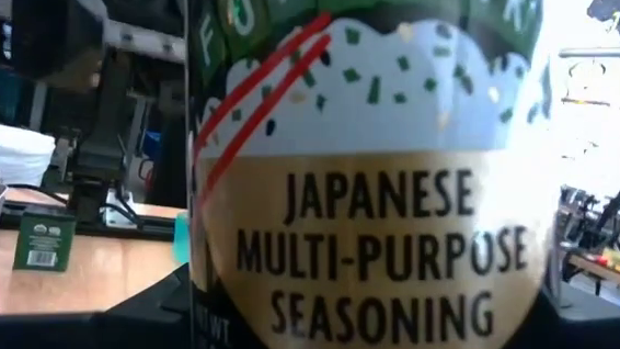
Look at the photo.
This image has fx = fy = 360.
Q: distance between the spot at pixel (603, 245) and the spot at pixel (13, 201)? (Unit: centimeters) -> 318.4
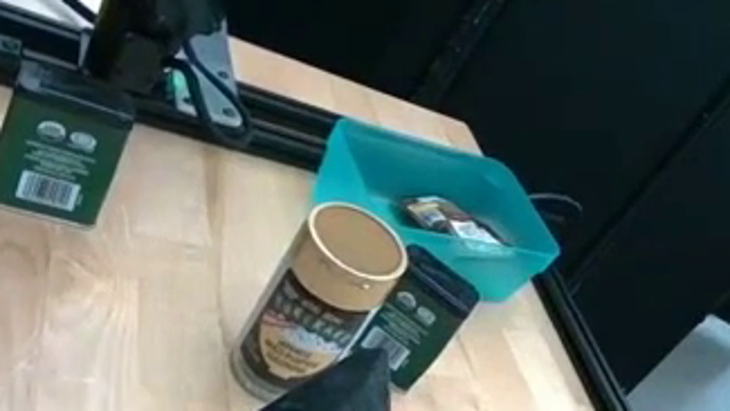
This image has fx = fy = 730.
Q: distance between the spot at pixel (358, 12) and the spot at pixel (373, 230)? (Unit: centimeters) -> 101.7
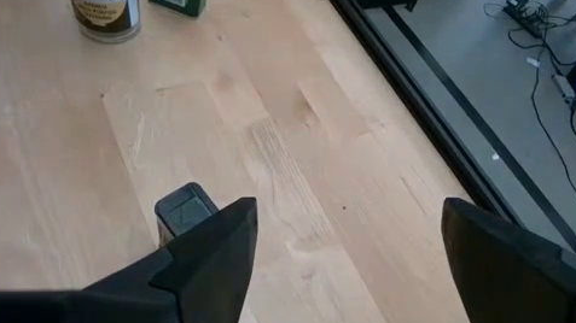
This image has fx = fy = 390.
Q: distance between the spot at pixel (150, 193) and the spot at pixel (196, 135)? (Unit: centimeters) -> 6.8
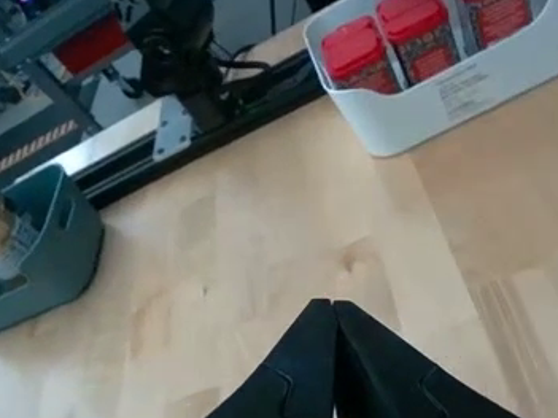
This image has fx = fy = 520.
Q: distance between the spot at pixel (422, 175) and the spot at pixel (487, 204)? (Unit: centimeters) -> 6.1
